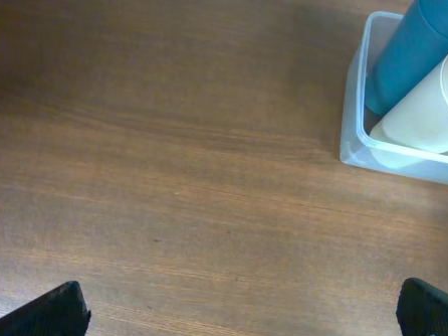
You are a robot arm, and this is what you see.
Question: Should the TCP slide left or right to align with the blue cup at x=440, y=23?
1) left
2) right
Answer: 2)

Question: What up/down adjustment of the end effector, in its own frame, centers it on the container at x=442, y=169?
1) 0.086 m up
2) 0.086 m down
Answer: 2)

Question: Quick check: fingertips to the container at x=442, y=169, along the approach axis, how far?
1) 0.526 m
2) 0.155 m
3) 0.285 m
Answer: 3)

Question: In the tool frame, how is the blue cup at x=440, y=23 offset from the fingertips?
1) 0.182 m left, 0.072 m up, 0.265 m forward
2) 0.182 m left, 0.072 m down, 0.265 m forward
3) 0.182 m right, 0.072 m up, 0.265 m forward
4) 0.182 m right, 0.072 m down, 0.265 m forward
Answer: 3)

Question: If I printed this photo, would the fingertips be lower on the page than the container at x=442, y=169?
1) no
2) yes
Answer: 2)

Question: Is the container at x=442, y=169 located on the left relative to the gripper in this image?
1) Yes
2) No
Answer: 2)

